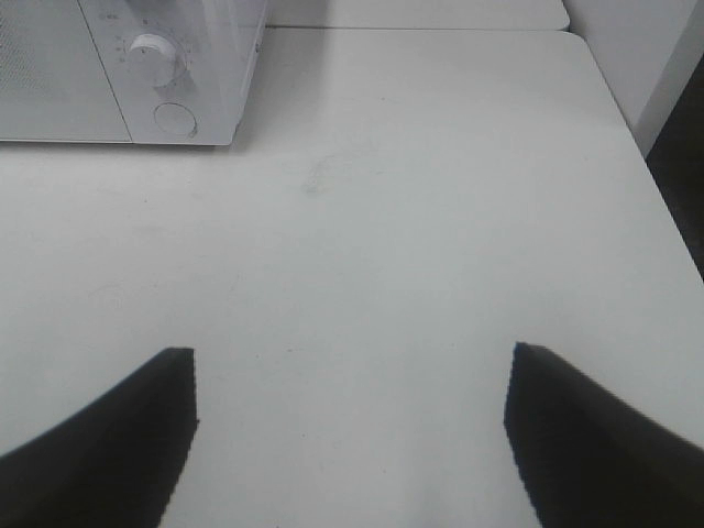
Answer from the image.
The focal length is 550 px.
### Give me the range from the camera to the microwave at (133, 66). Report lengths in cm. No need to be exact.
Its depth is about 44 cm.

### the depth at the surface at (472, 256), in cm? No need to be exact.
45 cm.

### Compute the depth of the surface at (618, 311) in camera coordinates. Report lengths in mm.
The camera is 417 mm from the surface at (618, 311).

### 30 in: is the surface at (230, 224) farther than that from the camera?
nope

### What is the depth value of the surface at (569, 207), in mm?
Its depth is about 490 mm.

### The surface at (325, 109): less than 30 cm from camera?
nope

